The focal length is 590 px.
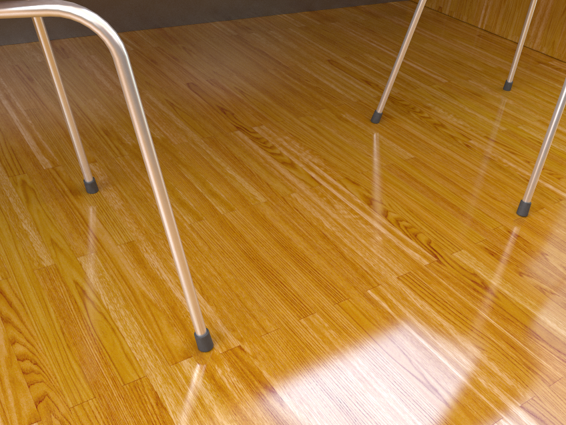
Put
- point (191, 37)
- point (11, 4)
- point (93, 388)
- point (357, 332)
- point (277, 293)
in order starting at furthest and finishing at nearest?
point (191, 37) → point (277, 293) → point (357, 332) → point (93, 388) → point (11, 4)

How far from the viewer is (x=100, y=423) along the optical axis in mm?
569

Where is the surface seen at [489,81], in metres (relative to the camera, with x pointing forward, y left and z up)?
(1.41, -0.49, 0.31)

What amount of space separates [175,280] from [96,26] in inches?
14.6

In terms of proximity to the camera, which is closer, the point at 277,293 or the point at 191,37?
the point at 277,293

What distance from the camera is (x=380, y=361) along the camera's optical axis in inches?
25.9

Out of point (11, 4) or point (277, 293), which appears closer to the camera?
point (11, 4)

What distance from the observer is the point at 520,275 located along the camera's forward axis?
804mm

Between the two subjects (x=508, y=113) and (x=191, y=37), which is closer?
(x=508, y=113)

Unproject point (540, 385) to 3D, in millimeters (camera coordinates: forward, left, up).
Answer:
(645, -286, -192)

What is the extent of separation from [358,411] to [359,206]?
0.38m

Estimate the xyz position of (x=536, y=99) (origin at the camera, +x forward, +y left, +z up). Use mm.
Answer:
(1337, -577, 255)

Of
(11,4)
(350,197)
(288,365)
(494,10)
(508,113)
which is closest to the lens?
(11,4)

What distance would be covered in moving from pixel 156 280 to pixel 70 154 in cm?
35

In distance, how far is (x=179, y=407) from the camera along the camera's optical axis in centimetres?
59

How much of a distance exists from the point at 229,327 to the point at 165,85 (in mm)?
704

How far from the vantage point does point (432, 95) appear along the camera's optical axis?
4.29 feet

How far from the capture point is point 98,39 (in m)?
1.43

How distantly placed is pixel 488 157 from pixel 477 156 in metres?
0.02

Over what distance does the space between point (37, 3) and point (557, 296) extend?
0.69 metres

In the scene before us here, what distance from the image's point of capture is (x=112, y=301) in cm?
71

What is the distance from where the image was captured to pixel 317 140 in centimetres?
109

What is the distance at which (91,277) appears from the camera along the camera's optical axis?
74cm
